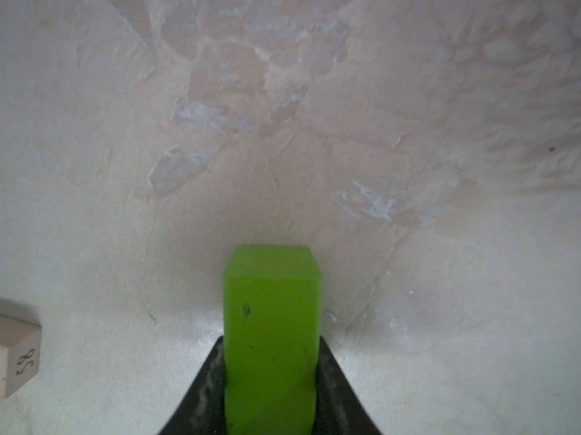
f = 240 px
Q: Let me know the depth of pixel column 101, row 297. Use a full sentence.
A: Relative to the camera, pixel column 101, row 297 sits at a depth of 103mm.
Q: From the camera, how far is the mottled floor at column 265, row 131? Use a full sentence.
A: The mottled floor at column 265, row 131 has a depth from the camera of 93mm.
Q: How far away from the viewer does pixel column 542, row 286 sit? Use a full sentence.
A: The distance between the lens and pixel column 542, row 286 is 107mm.
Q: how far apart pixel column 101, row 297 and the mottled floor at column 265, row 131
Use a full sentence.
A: The distance separating pixel column 101, row 297 and the mottled floor at column 265, row 131 is roughly 99mm.
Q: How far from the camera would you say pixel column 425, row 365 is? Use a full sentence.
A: Pixel column 425, row 365 is at a depth of 112mm.
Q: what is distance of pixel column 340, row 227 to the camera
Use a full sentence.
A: The camera sees pixel column 340, row 227 at a depth of 101mm.
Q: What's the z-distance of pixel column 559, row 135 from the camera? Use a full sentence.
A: The distance between the camera and pixel column 559, row 135 comes out to 97mm.
